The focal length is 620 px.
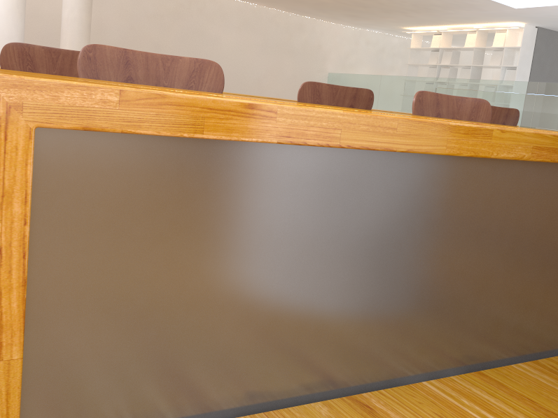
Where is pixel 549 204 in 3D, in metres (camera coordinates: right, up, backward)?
(0.47, 0.01, -1.08)

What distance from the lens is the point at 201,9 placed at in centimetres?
1192

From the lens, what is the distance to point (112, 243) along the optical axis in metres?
0.70

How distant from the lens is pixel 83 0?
30.1 feet

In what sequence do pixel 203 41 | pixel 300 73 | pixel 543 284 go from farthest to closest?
pixel 300 73, pixel 203 41, pixel 543 284

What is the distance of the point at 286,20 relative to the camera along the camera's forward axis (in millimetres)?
12877

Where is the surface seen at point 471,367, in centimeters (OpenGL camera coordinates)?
(33, -27, -106)

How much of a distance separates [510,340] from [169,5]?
37.8 feet

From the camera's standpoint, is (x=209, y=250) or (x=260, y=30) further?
(x=260, y=30)

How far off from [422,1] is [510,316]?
9.74 meters

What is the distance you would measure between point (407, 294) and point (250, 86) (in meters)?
12.2

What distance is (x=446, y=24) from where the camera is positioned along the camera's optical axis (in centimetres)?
1177

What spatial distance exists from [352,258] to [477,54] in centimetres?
1174

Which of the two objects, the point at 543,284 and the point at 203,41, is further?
the point at 203,41

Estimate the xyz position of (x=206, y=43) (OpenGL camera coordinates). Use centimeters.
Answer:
(-143, 325, -1212)

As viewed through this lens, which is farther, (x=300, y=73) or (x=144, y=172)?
(x=300, y=73)

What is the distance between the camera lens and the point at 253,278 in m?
0.80

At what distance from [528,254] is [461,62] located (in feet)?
51.2

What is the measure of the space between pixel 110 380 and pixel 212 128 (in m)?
0.32

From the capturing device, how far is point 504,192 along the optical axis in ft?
3.32

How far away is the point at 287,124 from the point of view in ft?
2.52

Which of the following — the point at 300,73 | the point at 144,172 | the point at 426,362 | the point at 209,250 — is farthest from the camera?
the point at 300,73

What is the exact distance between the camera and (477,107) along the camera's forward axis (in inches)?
89.0
